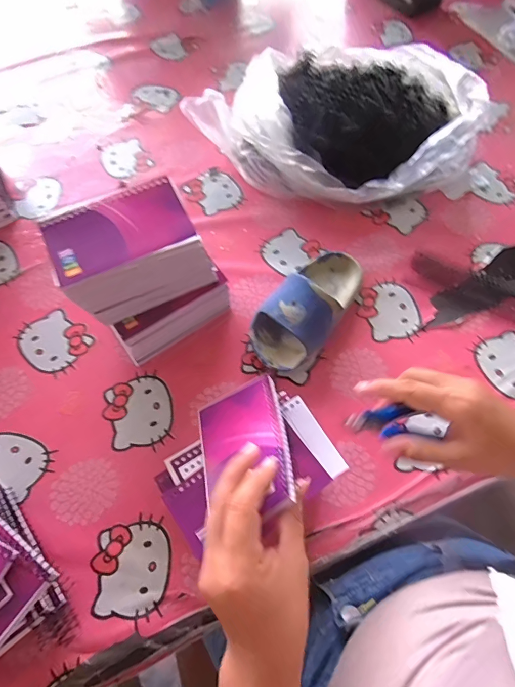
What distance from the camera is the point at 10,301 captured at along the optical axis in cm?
51.2

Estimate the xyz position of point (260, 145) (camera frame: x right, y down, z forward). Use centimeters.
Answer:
(0.4, -26.8, 55.0)

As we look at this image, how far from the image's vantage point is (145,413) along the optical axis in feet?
1.47

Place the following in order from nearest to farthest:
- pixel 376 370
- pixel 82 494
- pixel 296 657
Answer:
pixel 296 657 < pixel 82 494 < pixel 376 370

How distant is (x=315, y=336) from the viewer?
446mm

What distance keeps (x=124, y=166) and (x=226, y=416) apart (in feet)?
1.46

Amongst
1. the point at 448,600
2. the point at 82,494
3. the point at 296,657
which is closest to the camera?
the point at 296,657

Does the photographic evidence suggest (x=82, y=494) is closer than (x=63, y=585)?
No

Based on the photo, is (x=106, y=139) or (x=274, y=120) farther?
(x=106, y=139)

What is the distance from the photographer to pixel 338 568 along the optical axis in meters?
0.40

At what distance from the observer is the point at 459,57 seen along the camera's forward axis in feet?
2.37

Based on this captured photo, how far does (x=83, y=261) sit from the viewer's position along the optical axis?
14.35 inches

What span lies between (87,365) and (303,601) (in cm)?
34.4

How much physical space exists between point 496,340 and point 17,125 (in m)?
0.78

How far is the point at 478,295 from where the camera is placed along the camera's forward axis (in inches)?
19.76

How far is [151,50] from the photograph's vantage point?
2.425 ft

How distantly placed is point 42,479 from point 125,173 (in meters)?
0.44

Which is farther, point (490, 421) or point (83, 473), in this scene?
point (83, 473)

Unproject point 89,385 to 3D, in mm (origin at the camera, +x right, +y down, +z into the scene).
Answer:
(-193, 48, 464)

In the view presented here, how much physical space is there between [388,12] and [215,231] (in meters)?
0.62

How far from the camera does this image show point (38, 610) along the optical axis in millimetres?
330

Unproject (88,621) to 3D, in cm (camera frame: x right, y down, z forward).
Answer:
(-15.2, 25.1, 36.4)

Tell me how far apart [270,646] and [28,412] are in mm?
355
